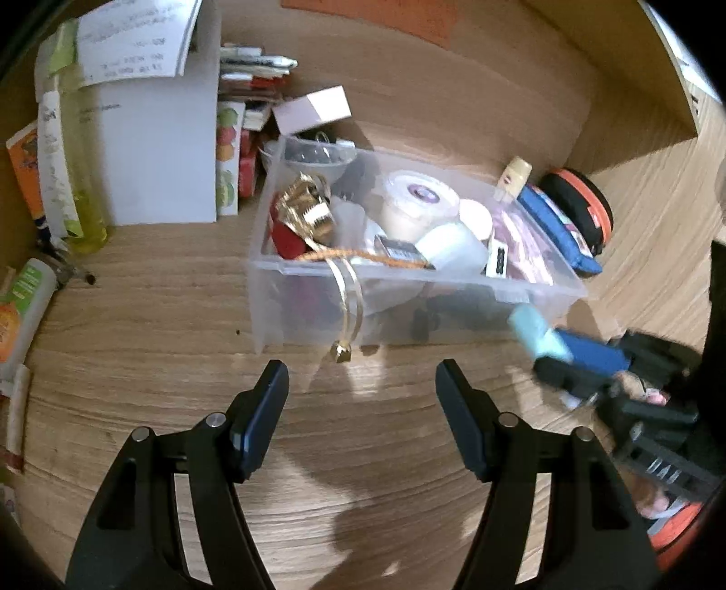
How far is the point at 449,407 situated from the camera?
9.3 cm

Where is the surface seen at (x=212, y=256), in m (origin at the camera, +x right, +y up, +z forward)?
(-0.122, 0.030, 0.202)

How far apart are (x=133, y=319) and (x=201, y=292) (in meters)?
0.057

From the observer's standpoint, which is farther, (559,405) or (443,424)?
(559,405)

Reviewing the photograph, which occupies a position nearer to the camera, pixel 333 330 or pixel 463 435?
pixel 463 435

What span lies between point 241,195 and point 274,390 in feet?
0.695

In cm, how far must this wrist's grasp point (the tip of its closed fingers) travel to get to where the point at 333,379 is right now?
4.2

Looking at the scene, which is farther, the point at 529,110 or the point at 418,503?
the point at 529,110

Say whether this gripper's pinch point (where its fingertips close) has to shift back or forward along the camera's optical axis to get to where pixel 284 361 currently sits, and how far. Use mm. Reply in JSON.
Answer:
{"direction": "forward", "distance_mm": 33}

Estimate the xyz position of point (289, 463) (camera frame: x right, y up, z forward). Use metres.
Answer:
(-0.039, -0.089, 0.124)

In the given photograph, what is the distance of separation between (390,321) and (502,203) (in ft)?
0.741

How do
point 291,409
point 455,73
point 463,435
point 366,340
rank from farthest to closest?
point 455,73
point 366,340
point 291,409
point 463,435

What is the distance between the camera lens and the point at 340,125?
0.302 m

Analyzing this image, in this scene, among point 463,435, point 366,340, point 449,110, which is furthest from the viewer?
point 449,110

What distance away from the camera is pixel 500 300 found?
16.6cm

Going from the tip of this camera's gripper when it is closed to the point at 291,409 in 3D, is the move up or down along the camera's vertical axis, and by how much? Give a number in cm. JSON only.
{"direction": "down", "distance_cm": 3.1}

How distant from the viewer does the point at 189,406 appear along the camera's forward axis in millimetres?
126

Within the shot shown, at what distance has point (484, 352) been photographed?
0.210 metres

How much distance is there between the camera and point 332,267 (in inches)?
4.61

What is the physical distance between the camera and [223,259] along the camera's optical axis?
20.3 centimetres

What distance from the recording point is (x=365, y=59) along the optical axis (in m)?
0.239

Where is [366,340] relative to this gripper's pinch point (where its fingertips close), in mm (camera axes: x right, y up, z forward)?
(3, 5, 51)

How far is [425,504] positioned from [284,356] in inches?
4.92

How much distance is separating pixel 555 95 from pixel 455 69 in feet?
0.636

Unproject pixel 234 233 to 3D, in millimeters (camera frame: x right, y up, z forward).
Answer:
(-114, 53, 225)

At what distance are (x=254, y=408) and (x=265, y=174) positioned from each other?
0.273 m

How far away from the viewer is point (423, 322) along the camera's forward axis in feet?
0.566
